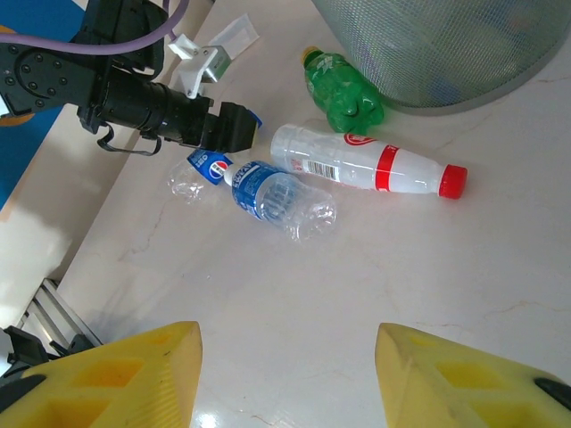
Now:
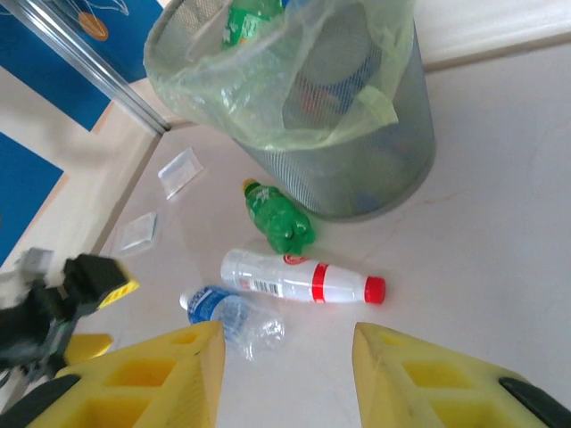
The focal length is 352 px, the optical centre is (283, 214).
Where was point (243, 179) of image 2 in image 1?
[302, 49]
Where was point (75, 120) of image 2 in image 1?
out of view
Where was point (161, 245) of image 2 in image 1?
hidden
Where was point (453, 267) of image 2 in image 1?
[564, 162]
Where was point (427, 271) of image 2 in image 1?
[525, 165]
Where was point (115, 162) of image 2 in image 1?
hidden
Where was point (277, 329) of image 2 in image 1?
[329, 213]
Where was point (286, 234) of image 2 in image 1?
[349, 111]
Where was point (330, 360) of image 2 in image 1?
[385, 253]
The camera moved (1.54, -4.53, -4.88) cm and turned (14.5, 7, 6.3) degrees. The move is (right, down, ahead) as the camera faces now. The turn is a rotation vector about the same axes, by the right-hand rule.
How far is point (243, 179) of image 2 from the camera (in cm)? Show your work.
Same point in image 1: (302, 49)
Lens distortion: small
Without the rotation = (302, 49) rotated by (-14.5, -7, -6.3) degrees = (247, 149)
Shift in y = 149 - 179 = -30 px
Pixels from centre = 149 - 214 = -65 px
Depth = (focal length * move down - pixels from centre * move ahead) / shift = (352 * (-4.53) - (-65) * (-4.88)) / (-30) = (-1594.56 - 317.2) / (-30) = -1911.76 / (-30) = 63.7 cm
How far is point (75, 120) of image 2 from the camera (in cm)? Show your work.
Same point in image 1: out of view, so can't triangulate
Depth ~ 75.8 cm
